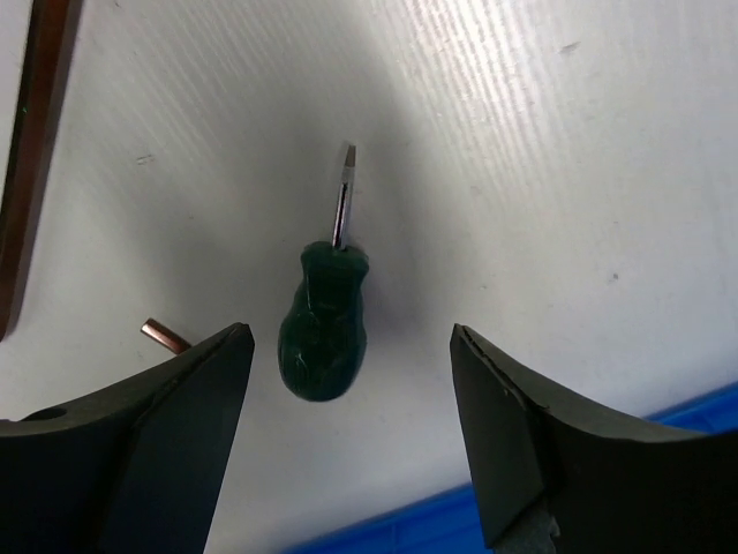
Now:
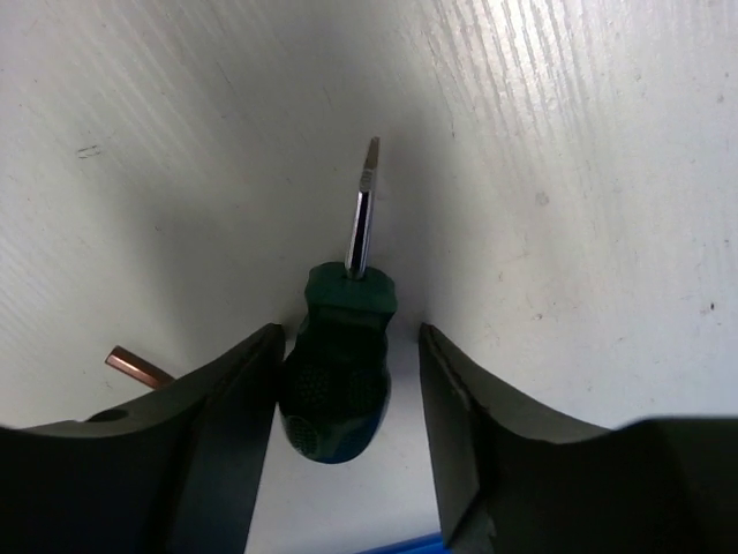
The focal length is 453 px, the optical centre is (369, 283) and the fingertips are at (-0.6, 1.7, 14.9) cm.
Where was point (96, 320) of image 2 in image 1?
[136, 296]
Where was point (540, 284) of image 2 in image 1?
[481, 259]
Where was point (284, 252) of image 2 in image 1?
[286, 233]
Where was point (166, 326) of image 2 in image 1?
[191, 299]
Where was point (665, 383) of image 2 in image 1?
[591, 343]
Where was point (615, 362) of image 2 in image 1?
[548, 326]
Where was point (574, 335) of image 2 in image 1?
[513, 302]
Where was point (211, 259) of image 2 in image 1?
[230, 242]
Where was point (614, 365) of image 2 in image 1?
[548, 328]
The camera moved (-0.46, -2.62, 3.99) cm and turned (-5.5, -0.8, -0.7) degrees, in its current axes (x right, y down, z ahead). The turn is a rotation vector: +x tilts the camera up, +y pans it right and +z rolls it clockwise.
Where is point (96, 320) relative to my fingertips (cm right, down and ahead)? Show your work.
Same point in image 1: (136, 296)
Lens distortion: small
Without the rotation = (136, 296) rotated by (5.5, 0.8, 0.7) degrees = (144, 250)
Parallax in y = 250 - 320 = -70 px
Pixels from centre = 250 - 283 = -33 px
Depth = (focal length * move down - pixels from centre * move ahead) / parallax = (453 * (-2.62) - (-33) * 3.99) / (-70) = (-1186.86 - (-131.67)) / (-70) = -1055.19 / (-70) = 15.1 cm
Right of the camera = (x - centre x) * depth / focal length = (96 - 369) * 15.1 / 453 = -9.1 cm
Down from the camera = (y - centre y) * depth / focal length = (320 - 283) * 15.1 / 453 = 1.2 cm
Offset = (right, down, depth) - fingertips = (-9.1, 1.2, 15.1) - (-0.6, 1.7, 14.9) = (-8.5, -0.5, 0.2) cm
Would closing now pinch that exact spot? no
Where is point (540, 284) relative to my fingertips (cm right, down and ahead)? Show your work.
Same point in image 1: (481, 259)
Lens distortion: small
Without the rotation = (481, 259) rotated by (5.5, 0.8, 0.7) degrees = (489, 216)
Parallax in y = 216 - 284 = -68 px
Pixels from centre = 216 - 283 = -67 px
Depth = (focal length * move down - pixels from centre * move ahead) / parallax = (453 * (-2.62) - (-67) * 3.99) / (-68) = (-1186.86 - (-267.33)) / (-68) = -919.53 / (-68) = 13.5 cm
Right of the camera = (x - centre x) * depth / focal length = (540 - 369) * 13.5 / 453 = 5.1 cm
Down from the camera = (y - centre y) * depth / focal length = (284 - 283) * 13.5 / 453 = 0.0 cm
Offset = (right, down, depth) - fingertips = (5.1, 0.0, 13.5) - (-0.6, 1.7, 14.9) = (5.7, -1.7, -1.4) cm
Would closing now pinch that exact spot? no
